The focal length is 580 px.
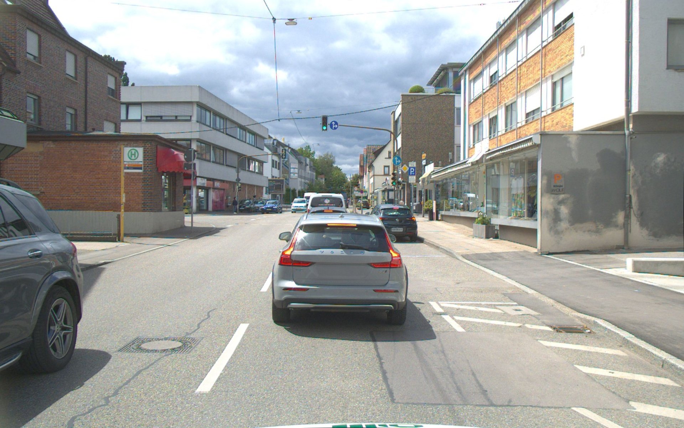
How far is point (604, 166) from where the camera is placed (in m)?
16.8

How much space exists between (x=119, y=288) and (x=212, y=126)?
5520 centimetres

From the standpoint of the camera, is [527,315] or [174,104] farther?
[174,104]

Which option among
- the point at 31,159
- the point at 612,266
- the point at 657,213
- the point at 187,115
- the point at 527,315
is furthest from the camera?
the point at 187,115

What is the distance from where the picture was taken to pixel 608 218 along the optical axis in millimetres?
16856

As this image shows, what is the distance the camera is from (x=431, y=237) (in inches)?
938

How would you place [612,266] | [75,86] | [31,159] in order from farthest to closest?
[75,86]
[31,159]
[612,266]

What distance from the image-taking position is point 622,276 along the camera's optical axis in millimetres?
12160

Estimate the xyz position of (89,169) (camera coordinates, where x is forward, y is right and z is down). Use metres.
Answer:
(25.57, -11.49, -1.73)

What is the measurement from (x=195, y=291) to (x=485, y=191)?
20689 mm

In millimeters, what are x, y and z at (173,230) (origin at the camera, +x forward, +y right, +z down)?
(27969, -8474, 919)

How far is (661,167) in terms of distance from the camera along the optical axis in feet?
55.3

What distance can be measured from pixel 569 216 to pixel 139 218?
18012mm

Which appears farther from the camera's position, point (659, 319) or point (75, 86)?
point (75, 86)

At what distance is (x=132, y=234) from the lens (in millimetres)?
25501

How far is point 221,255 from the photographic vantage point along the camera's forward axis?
57.8ft

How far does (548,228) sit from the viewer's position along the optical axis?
16.8 metres

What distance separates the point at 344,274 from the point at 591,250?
1189 centimetres

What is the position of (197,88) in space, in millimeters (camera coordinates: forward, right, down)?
(58396, -15226, -11813)

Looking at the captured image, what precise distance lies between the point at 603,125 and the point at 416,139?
36.0 meters

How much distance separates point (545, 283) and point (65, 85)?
28.5m

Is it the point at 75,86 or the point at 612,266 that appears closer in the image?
the point at 612,266

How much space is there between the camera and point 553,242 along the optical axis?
1687 cm
